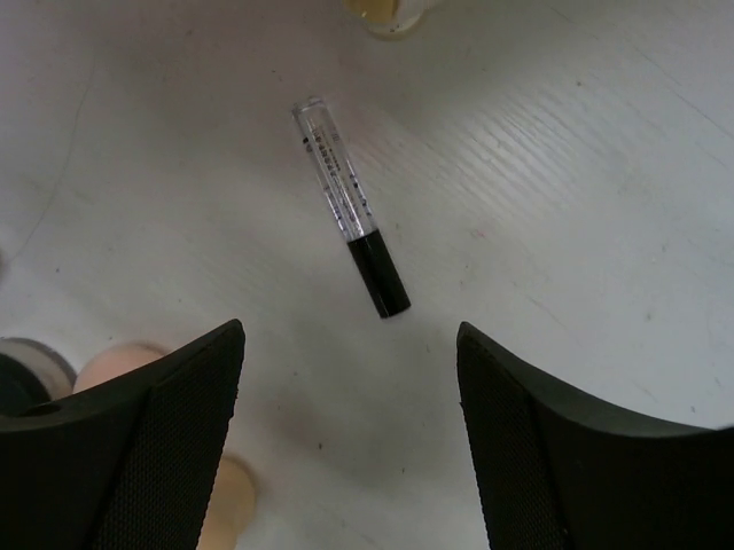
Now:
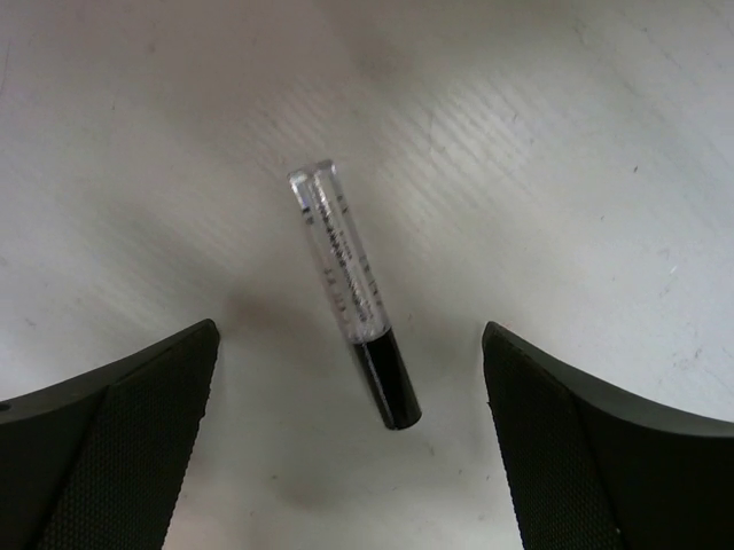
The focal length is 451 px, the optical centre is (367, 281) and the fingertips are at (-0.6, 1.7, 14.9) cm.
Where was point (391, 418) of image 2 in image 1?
[384, 307]
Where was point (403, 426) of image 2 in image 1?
[395, 312]
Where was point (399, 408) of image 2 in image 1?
[390, 298]
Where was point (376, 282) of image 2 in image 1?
[365, 198]
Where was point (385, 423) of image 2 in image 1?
[380, 313]
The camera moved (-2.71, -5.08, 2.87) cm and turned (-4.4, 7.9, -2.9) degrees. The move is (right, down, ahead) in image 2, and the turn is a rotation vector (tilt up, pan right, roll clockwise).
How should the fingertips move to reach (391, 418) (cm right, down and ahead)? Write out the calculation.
Same point in image 1: (384, 307)
Lens distortion: small
With the camera's turn undone = (384, 307) rotated by (4.4, -7.9, 2.9) degrees = (321, 272)
Shift in y = 272 - 418 = -146 px
Pixels from centre = 272 - 281 = -9 px
Depth = (focal length * move down - pixels from centre * move ahead) / shift = (451 * (-5.08) - (-9) * 2.87) / (-146) = (-2291.08 - (-25.83)) / (-146) = -2265.25 / (-146) = 15.5 cm
Right of the camera = (x - centre x) * depth / focal length = (391 - 367) * 15.5 / 451 = 0.8 cm
Down from the camera = (y - centre y) * depth / focal length = (418 - 281) * 15.5 / 451 = 4.7 cm
From the fingertips = (right, down, depth) - fingertips = (0.8, 4.7, 15.5) - (-0.6, 1.7, 14.9) = (1.4, 3.0, 0.6) cm
Is that point where the fingertips would close? no
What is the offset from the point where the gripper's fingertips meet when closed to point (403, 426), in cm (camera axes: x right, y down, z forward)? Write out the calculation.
Same point in image 1: (395, 312)
Lens distortion: small
With the camera's turn undone = (395, 312) rotated by (4.4, -7.9, 2.9) degrees = (332, 277)
Shift in y = 277 - 426 = -149 px
Pixels from centre = 277 - 281 = -4 px
Depth = (focal length * move down - pixels from centre * move ahead) / shift = (451 * (-5.08) - (-4) * 2.87) / (-149) = (-2291.08 - (-11.48)) / (-149) = -2279.6 / (-149) = 15.3 cm
Right of the camera = (x - centre x) * depth / focal length = (403 - 367) * 15.3 / 451 = 1.2 cm
Down from the camera = (y - centre y) * depth / focal length = (426 - 281) * 15.3 / 451 = 4.9 cm
From the fingertips = (right, down, depth) - fingertips = (1.2, 4.9, 15.3) - (-0.6, 1.7, 14.9) = (1.8, 3.2, 0.4) cm
Is that point where the fingertips would close? no
